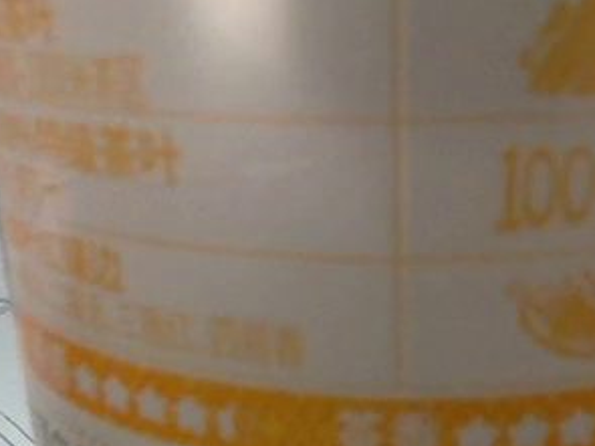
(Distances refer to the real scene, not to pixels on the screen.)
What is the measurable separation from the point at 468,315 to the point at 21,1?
0.112 feet

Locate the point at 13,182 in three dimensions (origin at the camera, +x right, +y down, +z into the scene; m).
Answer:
(-0.020, -0.003, 0.057)

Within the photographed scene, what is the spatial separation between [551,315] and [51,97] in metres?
0.03

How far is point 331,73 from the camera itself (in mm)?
44

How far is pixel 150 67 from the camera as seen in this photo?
0.05m

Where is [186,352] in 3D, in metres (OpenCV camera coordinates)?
(-0.007, 0.008, 0.050)

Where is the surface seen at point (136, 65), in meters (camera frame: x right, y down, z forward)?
(-0.009, -0.009, 0.048)

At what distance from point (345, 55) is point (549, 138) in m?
0.01

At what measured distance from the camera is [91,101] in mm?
50

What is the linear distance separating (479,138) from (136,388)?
0.03m

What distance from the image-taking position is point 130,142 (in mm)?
49

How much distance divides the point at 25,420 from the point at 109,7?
8.3 cm

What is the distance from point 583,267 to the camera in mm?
45

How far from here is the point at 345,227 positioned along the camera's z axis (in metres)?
0.05

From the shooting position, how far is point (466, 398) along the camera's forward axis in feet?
0.15

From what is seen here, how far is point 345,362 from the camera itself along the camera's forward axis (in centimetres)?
4.7

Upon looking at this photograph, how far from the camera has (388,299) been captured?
0.151ft

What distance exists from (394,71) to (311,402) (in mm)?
20
